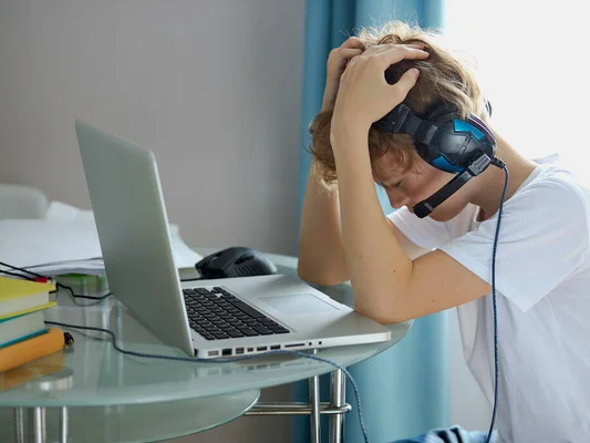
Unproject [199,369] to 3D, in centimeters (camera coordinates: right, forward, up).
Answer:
(-11, 101, -17)

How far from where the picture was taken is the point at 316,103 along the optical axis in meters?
2.13

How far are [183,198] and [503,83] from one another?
907 millimetres

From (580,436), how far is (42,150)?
1.61m

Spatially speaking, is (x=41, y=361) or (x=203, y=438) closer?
(x=41, y=361)

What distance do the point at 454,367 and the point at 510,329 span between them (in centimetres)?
90

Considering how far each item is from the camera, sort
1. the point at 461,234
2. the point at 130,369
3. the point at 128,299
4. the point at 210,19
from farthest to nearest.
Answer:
the point at 210,19
the point at 461,234
the point at 128,299
the point at 130,369

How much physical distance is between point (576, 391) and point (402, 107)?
46 cm

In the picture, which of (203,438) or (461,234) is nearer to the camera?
(461,234)

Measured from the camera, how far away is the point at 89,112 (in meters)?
2.33

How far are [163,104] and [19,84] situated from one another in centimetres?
38

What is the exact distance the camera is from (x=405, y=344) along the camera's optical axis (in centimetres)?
201

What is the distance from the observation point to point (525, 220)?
1.16m

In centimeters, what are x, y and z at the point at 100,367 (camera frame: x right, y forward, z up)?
(-22, 102, -17)

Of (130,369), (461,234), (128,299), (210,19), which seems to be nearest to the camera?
(130,369)

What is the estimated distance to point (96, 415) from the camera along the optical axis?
52.3 inches

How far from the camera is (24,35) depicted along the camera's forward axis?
230 cm

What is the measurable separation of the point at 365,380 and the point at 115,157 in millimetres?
1130

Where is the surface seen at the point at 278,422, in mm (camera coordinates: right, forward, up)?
(-45, 2422, -547)

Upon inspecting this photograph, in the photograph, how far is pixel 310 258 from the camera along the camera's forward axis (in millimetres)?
1496

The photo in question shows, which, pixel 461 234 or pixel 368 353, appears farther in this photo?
pixel 461 234

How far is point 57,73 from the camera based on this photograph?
2315mm

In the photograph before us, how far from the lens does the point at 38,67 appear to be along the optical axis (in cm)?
231
